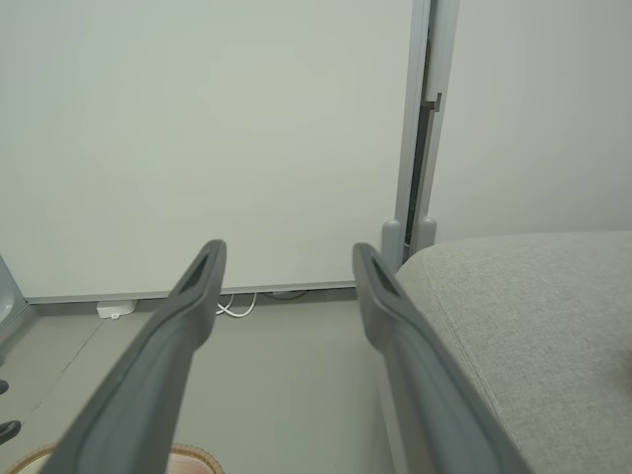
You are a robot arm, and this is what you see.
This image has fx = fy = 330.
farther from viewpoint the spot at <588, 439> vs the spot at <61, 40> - the spot at <61, 40>
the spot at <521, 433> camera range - 22.1 centimetres
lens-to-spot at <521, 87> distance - 61.0 centimetres
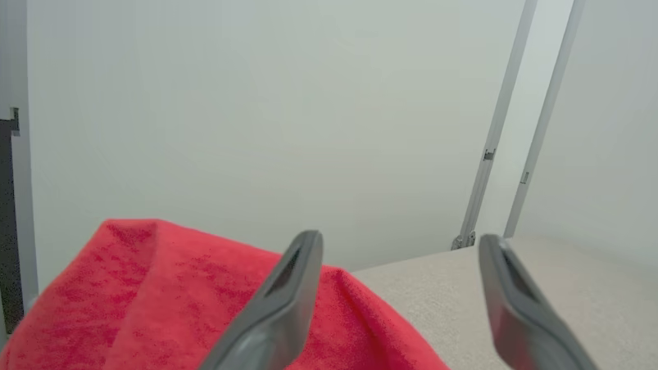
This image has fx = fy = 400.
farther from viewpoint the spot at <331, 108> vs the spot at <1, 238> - the spot at <331, 108>
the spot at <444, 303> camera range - 47.7 centimetres
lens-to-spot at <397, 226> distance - 98.9 centimetres
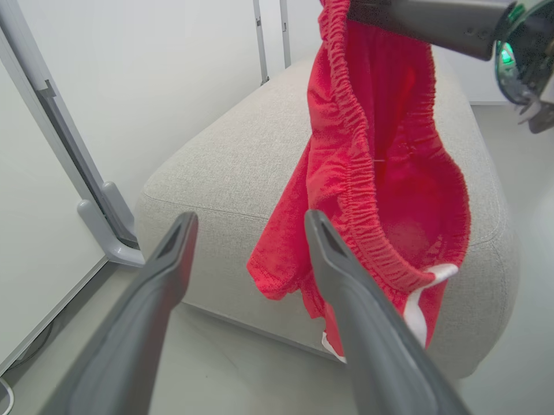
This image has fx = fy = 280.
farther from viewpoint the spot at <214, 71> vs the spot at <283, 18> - the spot at <283, 18>
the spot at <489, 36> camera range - 12.3 centimetres
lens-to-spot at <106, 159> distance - 68.1 centimetres
